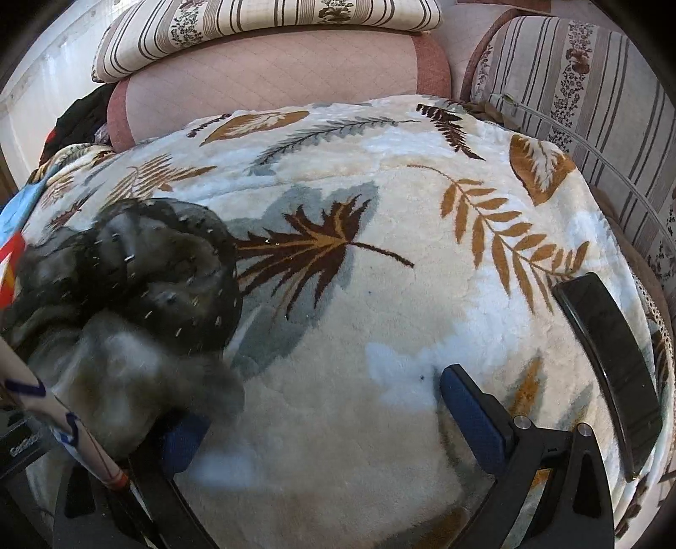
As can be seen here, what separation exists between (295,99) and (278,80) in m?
0.053

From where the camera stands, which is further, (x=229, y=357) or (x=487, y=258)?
(x=487, y=258)

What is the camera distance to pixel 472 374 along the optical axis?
10.6 cm

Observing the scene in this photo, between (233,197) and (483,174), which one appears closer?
(233,197)

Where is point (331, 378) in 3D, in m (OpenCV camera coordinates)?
(-0.001, 0.038, 0.110)

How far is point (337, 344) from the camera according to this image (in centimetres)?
11.9

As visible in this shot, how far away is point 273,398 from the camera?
4.09 inches

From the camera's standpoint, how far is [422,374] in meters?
0.108

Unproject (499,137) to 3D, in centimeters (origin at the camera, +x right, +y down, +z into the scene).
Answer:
(24.0, -22.3, 26.9)

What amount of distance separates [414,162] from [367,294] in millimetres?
155

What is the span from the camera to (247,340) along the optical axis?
121mm

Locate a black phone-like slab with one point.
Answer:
(613, 363)

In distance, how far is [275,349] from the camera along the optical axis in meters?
0.119

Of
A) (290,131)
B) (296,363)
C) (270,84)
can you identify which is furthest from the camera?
(270,84)

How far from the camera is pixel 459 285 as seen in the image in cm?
13.6

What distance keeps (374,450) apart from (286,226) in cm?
14.4

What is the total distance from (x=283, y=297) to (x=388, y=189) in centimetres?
12.1

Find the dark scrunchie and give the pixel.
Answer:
[140,287]

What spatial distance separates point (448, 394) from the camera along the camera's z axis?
0.095m
